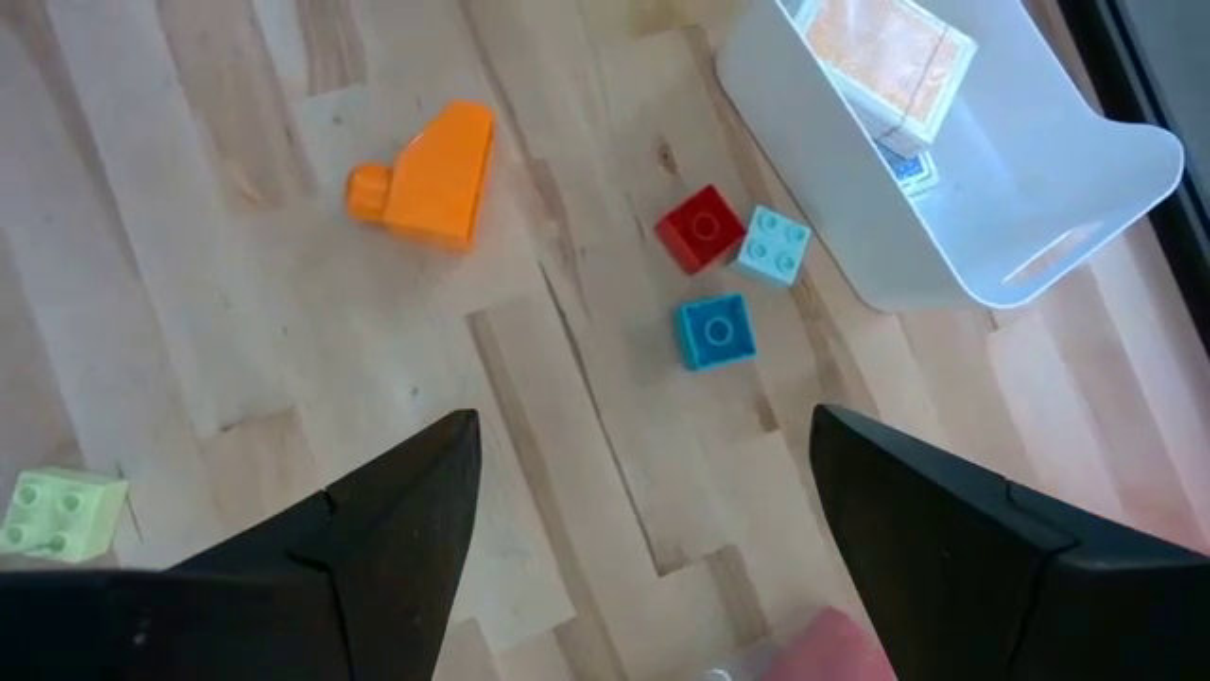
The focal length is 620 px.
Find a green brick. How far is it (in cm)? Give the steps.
Location: (65, 507)
Opposite edges: (56, 558), (70, 472)
Apparent size = sqrt((70 - 56)^2 + (558 - 472)^2) = 87 px
Real size ≈ 3.4 cm
Depth = focal length * real size / apparent size = 620 * 3.4 / 87 = 24.2 cm
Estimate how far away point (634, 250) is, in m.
0.319
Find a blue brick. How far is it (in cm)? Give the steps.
Location: (715, 339)
Opposite edges: (680, 341), (749, 323)
Apparent size = sqrt((749 - 680)^2 + (341 - 323)^2) = 71 px
Real size ≈ 3.6 cm
Depth = focal length * real size / apparent size = 620 * 3.6 / 71 = 31.4 cm
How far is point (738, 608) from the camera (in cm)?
30.8
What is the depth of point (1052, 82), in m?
0.308
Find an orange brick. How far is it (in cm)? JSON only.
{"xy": [418, 197], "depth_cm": 27.4}
